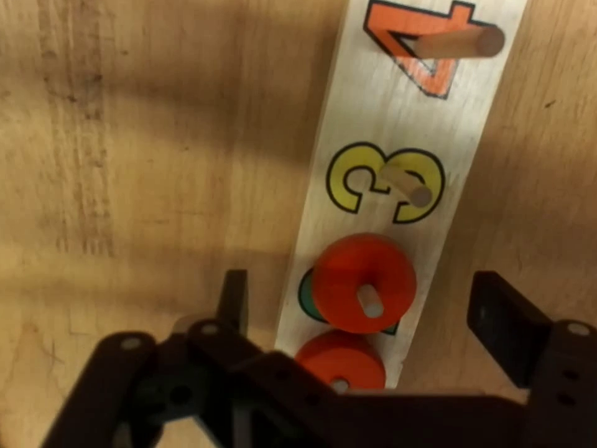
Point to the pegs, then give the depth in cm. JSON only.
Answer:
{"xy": [460, 42], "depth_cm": 11.9}

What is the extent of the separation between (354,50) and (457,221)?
76mm

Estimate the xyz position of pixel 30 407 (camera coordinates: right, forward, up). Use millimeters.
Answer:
(-118, 194, -80)

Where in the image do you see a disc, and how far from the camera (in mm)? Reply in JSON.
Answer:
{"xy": [342, 360], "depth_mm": 173}

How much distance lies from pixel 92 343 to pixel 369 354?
0.372 feet

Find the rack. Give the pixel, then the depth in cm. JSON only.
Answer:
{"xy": [391, 117], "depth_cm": 15.9}

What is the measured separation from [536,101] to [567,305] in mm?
88

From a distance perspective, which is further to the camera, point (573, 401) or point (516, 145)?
point (516, 145)

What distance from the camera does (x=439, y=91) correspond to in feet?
0.51

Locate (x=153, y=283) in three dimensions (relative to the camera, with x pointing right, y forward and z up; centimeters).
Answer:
(-5.8, 17.8, -2.4)

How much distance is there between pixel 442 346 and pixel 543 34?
125 millimetres

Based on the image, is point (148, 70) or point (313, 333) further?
point (313, 333)

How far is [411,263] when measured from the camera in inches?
7.02

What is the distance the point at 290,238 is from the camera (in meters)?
0.18

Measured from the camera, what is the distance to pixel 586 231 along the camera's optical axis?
18.5cm

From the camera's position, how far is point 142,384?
0.320 feet

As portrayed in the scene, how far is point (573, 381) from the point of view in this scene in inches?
3.67

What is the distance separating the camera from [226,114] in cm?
15.8

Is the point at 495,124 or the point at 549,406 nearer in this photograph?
the point at 549,406

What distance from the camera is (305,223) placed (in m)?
0.17
